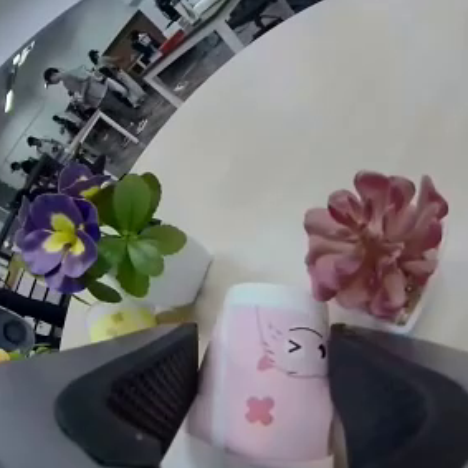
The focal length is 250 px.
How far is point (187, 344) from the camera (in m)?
0.08
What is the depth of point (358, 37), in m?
0.28
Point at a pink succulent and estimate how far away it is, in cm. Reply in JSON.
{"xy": [377, 240], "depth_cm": 8.0}
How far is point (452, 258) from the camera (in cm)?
11.9
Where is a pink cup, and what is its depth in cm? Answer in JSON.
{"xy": [260, 427], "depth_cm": 6.7}
